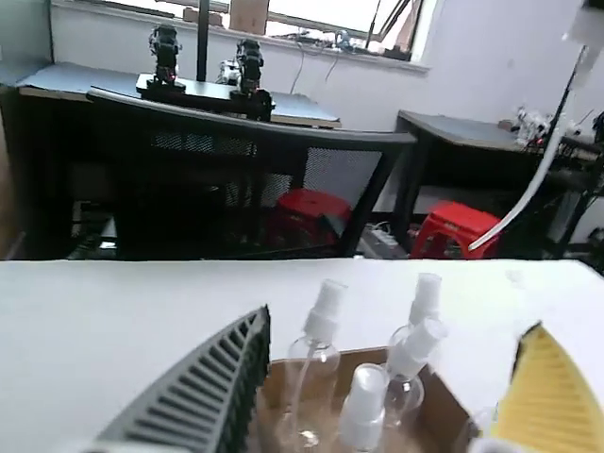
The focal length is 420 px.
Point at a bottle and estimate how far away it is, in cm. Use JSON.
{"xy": [313, 359], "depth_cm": 30.9}
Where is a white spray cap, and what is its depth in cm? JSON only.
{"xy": [361, 417], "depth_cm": 22.7}
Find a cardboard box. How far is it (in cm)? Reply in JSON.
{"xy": [441, 420], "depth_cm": 35.8}
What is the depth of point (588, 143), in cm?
172.7
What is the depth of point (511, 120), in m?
2.360
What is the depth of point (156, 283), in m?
0.519
